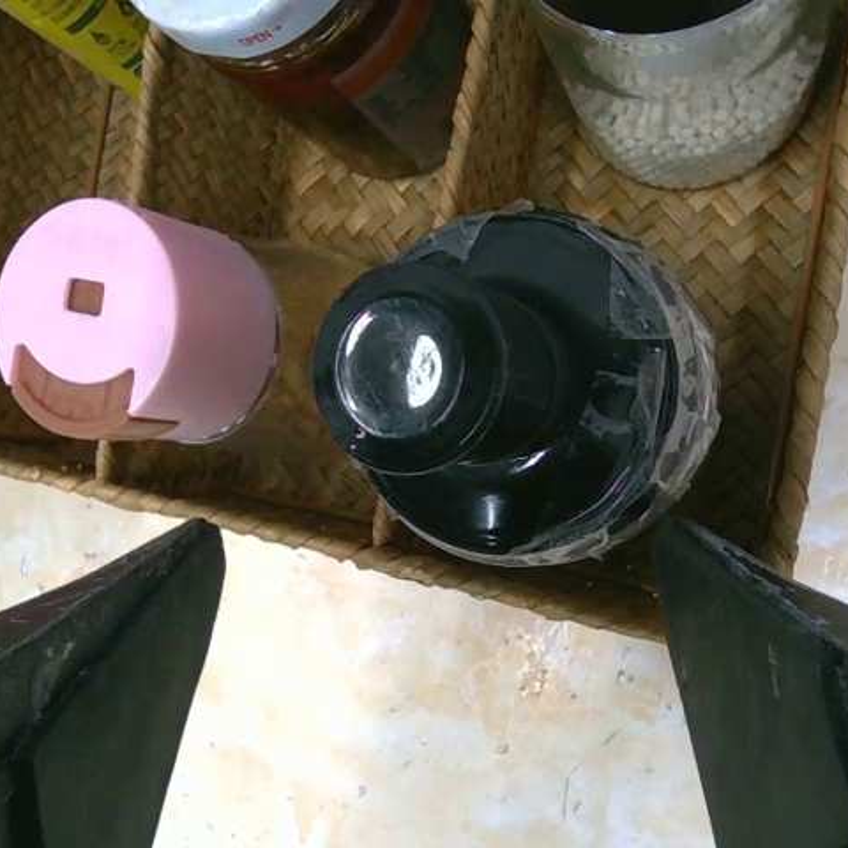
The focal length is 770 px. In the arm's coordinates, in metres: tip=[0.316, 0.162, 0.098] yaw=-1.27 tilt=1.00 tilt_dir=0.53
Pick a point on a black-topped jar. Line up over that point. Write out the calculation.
Black-topped jar: pixel (516, 378)
Going straight down, the gripper lands at: (437, 534)
Offset right in the picture ≈ 0.030 m
Offset up in the picture ≈ 0.020 m
Picture right, in the arm's axes = (cos(yaw), sin(yaw)) = (cos(-1.27), sin(-1.27)) = (0.296, -0.955)
Picture up, in the arm's axes = (-sin(yaw), cos(yaw)) = (0.955, 0.296)
Move = offset right × picture right + offset up × picture up = 0.030 × (0.296, -0.955) + 0.020 × (0.955, 0.296) = (0.028, -0.023) m
Target = tip + move = (0.316, 0.162) + (0.028, -0.023) = (0.344, 0.139) m
Length of the move = √(0.028² + (-0.023)²) = 0.036 m
Lined up already (within 0.02 m)? 0.036 ≥ 0.02, so no
